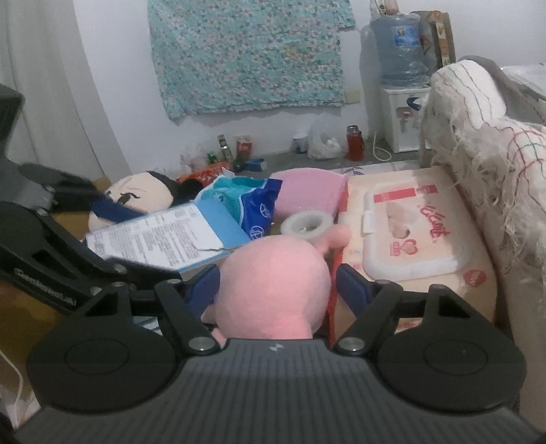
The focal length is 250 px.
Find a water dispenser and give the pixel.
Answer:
[399, 92]

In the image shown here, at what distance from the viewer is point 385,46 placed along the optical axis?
90.0 centimetres

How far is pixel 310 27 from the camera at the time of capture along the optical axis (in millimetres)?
1056

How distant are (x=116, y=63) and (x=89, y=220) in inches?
54.47

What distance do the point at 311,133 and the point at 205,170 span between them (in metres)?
0.60

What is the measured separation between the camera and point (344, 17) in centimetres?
97.4

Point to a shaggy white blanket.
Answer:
[488, 137]

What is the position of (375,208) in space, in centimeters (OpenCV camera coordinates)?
(8.0, -1.0, 18.9)

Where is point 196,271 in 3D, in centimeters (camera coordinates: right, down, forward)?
(-5.7, 3.8, 18.2)

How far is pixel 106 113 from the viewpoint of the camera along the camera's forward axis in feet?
3.47

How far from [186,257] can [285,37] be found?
1.38 m

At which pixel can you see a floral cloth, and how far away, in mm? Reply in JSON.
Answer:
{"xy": [249, 55], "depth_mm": 1220}

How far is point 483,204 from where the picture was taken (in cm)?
11.8

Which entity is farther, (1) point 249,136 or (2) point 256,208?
(1) point 249,136

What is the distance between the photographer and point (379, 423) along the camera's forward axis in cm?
3.4

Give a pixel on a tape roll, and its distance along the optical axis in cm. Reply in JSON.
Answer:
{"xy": [307, 225], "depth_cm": 21.5}

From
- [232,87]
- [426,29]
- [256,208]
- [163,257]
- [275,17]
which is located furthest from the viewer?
[232,87]

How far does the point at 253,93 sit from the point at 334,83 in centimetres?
45.8

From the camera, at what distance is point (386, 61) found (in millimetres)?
955

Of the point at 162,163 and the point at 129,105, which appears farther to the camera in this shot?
the point at 162,163

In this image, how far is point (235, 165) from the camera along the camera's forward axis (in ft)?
4.70

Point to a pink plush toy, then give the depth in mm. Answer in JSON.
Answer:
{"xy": [276, 283], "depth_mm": 147}

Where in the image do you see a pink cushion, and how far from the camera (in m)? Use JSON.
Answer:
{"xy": [311, 191], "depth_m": 0.280}
